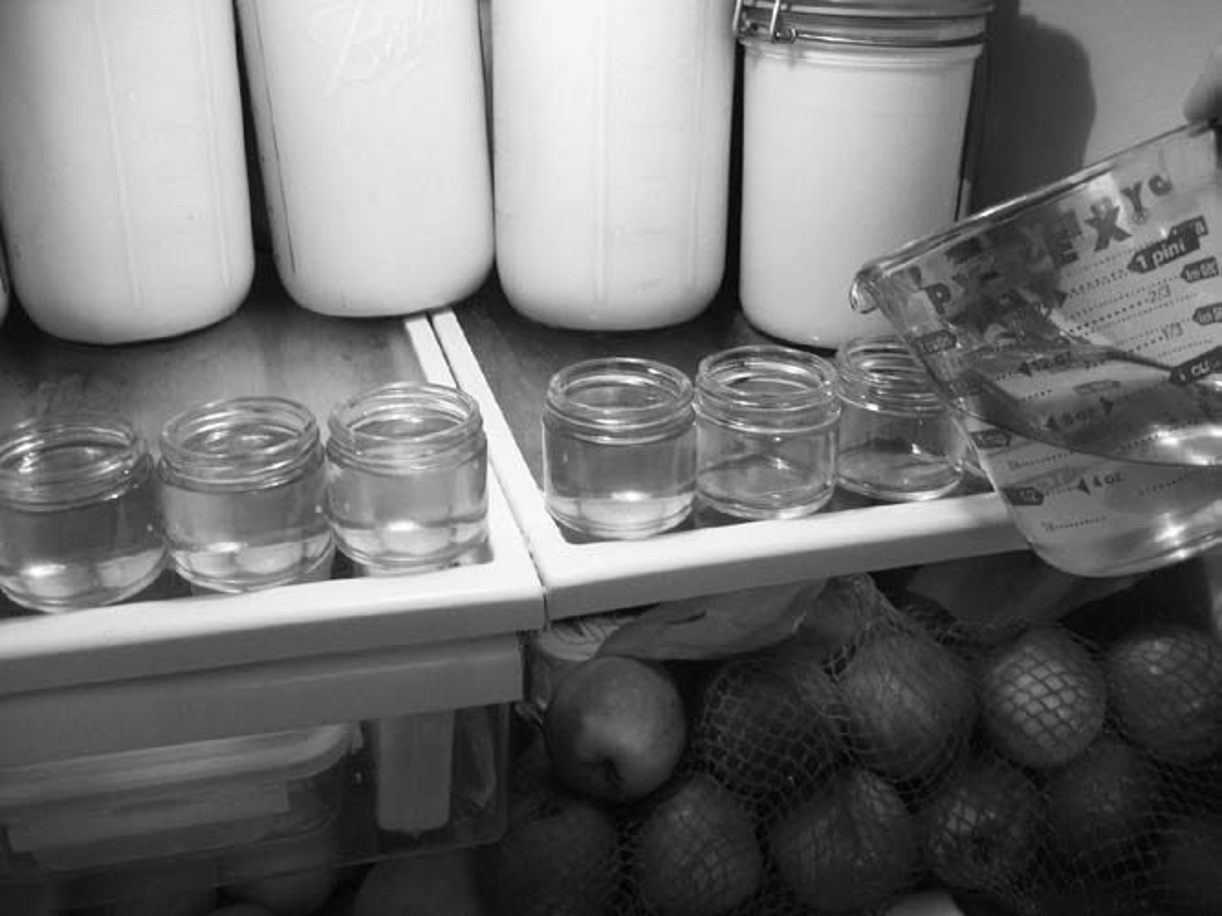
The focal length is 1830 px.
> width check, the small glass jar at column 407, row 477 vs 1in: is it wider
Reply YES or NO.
YES
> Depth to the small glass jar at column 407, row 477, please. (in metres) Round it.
0.64m
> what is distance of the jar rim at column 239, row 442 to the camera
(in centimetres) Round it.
66cm
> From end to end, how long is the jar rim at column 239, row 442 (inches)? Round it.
2in
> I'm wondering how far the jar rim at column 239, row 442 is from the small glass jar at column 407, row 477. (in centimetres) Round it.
7cm
